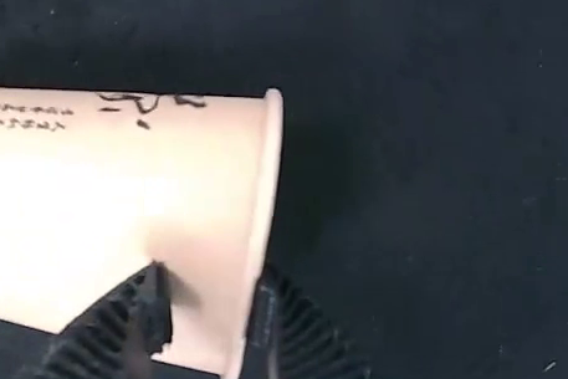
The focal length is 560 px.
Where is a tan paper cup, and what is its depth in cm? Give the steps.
Location: (8, 204)
Edge pixels: (37, 328), (87, 92)
Apparent size = √((87 − 37)² + (328 − 92)²) = 241 px
Actual size ≈ 6.1 cm
Distance = focal length × actual size / apparent size = 560 × 6.1 / 241 = 14.2 cm
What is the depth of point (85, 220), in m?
0.13
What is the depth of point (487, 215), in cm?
18.4
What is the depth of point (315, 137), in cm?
17.1
